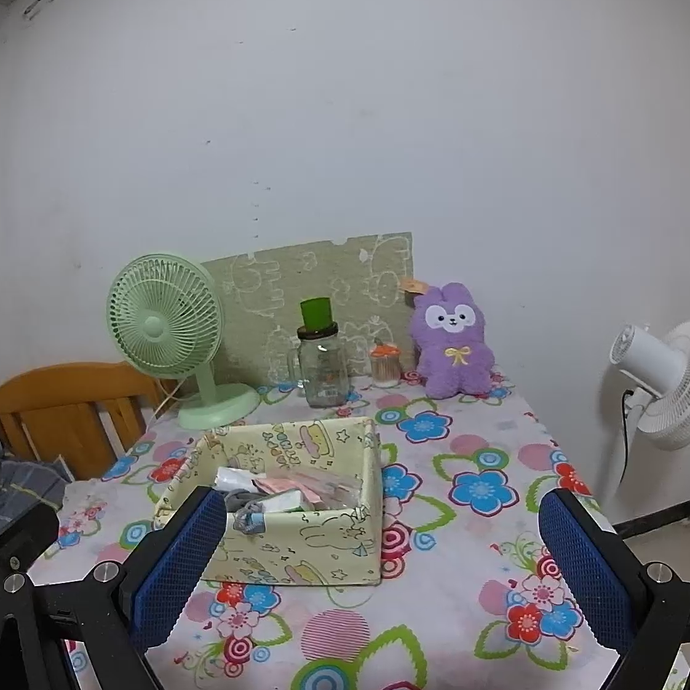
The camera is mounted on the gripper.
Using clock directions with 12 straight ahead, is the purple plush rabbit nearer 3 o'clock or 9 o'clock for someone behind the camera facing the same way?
3 o'clock.
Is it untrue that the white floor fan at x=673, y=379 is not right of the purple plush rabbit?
Yes.
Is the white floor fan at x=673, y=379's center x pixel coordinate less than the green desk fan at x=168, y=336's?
No.
